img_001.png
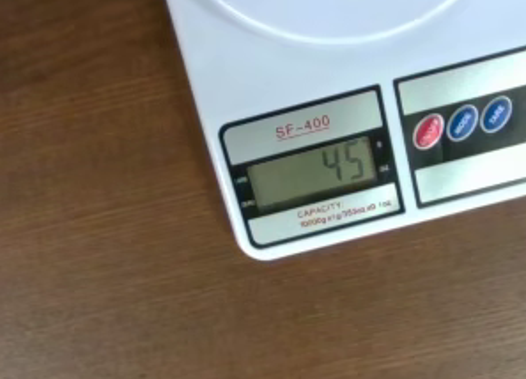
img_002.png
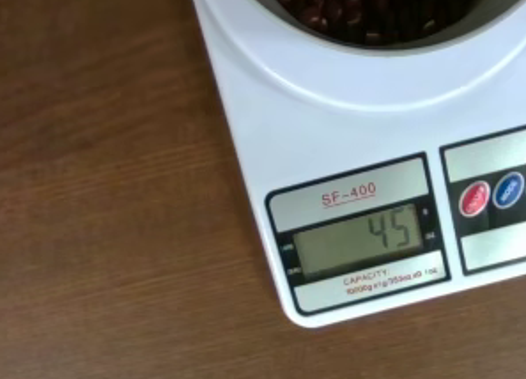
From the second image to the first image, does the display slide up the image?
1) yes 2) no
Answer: 1
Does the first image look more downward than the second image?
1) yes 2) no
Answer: 1
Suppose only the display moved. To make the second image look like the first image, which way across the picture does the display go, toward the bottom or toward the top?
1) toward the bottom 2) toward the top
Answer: 2
